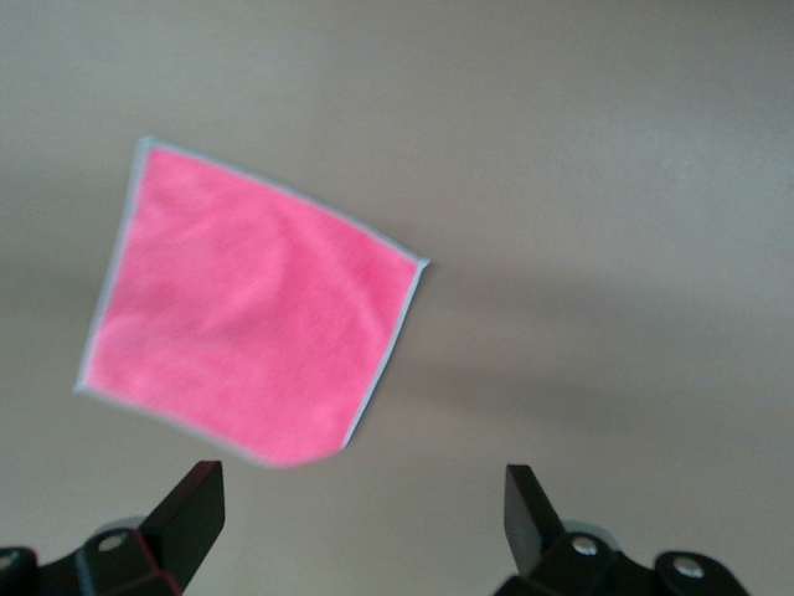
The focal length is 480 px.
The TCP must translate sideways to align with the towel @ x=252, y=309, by 4.4 inches left.
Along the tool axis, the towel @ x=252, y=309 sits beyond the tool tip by 9.6 inches.
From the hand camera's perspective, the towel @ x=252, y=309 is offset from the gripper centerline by 0.9 inches up.
